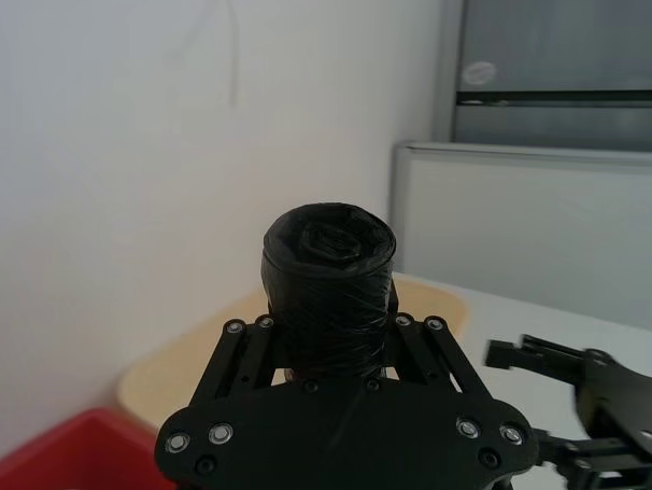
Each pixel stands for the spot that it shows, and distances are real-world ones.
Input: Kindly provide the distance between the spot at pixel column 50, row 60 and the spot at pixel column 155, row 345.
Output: approx. 26.5 centimeters
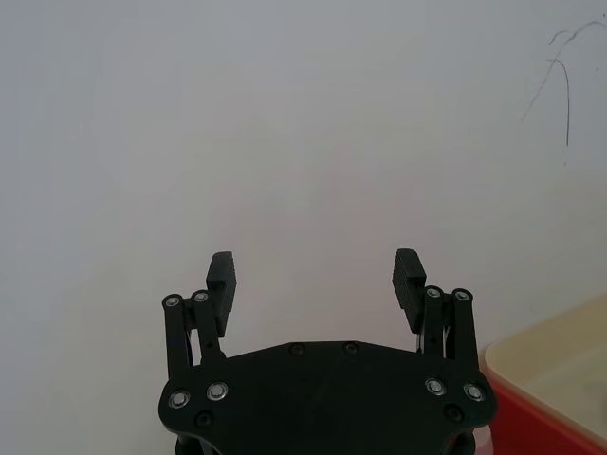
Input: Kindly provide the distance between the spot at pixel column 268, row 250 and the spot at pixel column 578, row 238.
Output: approx. 46.6 centimeters
